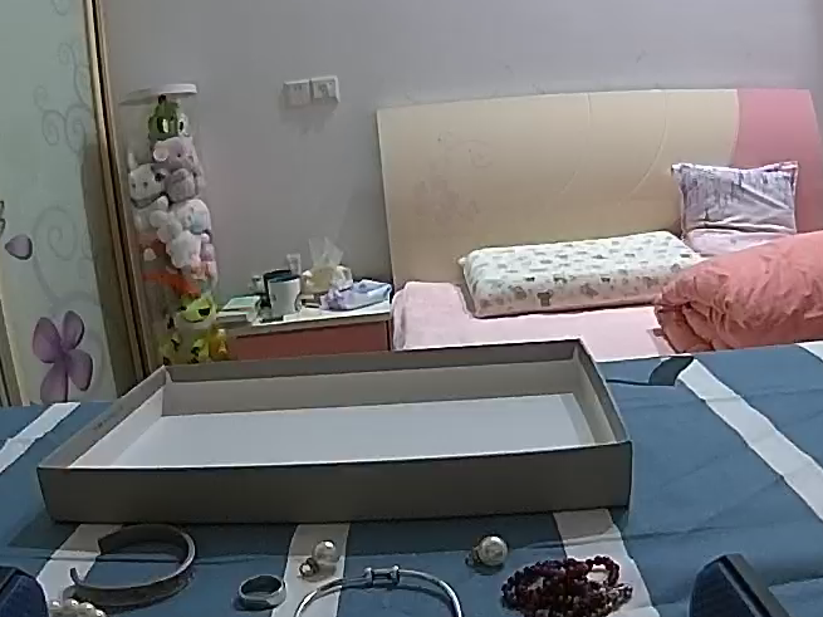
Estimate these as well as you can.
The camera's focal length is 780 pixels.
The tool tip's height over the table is 12.0 cm.
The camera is 18.8 cm above the table.
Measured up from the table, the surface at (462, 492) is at 1.6 cm.
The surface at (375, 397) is 0.0 cm above the table.
